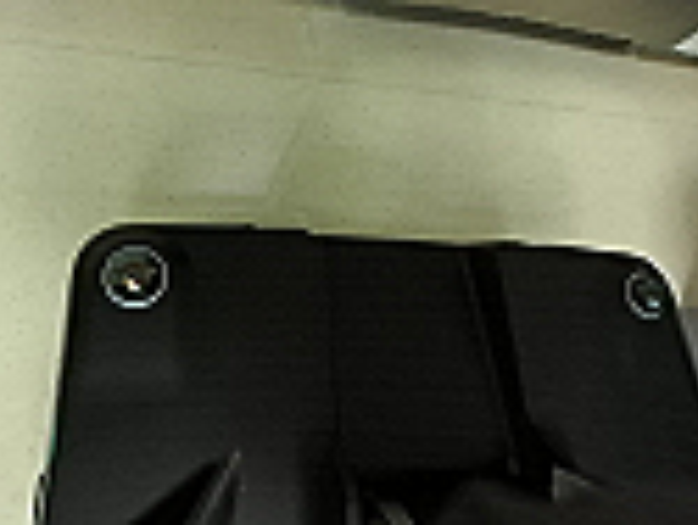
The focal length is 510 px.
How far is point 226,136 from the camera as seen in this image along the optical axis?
0.797 m

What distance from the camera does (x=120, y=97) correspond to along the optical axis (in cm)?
75.7

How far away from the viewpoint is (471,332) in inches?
21.84

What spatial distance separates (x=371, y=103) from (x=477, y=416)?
58.4 centimetres

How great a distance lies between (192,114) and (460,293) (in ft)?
1.661

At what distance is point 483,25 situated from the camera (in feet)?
3.328

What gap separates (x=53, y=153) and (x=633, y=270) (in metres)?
0.776

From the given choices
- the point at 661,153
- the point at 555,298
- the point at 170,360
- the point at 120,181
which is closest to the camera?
the point at 170,360

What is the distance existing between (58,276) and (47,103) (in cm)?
26.6

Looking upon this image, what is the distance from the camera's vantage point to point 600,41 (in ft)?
3.615

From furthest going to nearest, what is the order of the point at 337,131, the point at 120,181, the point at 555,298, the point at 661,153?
the point at 661,153 > the point at 337,131 > the point at 120,181 > the point at 555,298

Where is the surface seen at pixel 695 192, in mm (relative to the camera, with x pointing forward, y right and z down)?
(1091, 706, -143)

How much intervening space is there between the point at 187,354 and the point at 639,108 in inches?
42.30

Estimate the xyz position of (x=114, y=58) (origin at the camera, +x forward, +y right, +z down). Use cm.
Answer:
(77.0, -36.8, -32.0)

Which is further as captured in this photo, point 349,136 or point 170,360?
point 349,136

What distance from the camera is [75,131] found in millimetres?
724

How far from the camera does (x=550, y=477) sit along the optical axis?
47.3 cm

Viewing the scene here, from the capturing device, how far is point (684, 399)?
0.569m

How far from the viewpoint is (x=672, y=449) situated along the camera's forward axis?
0.544 m

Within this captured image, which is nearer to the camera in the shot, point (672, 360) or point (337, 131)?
point (672, 360)

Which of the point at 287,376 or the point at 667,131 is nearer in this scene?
the point at 287,376

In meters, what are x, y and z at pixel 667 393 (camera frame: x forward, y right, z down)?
(0.563, 0.336, 0.140)

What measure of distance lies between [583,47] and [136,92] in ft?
2.921
